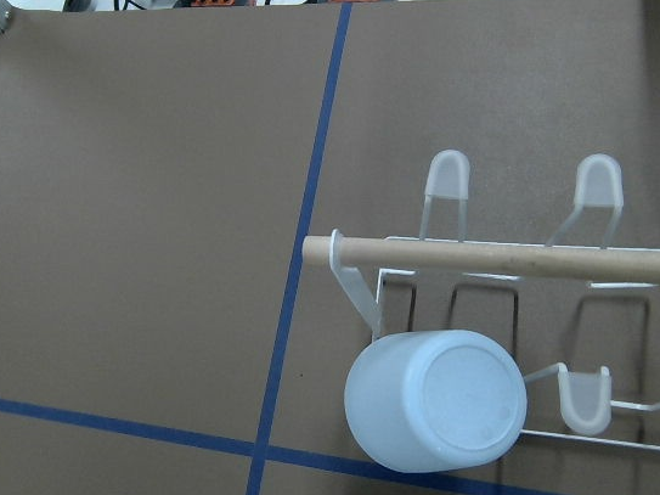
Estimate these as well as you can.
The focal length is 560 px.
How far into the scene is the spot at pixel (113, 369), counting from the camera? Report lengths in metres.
It's roughly 0.45 m from the lens.
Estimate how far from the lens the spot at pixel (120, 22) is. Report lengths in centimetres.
Looks like 58 cm.
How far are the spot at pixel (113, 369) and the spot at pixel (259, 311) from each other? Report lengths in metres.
~0.13 m
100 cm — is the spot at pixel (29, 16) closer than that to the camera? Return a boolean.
True
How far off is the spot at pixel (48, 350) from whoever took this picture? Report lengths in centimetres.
About 47 cm.
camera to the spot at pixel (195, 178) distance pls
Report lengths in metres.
0.50 m or so.
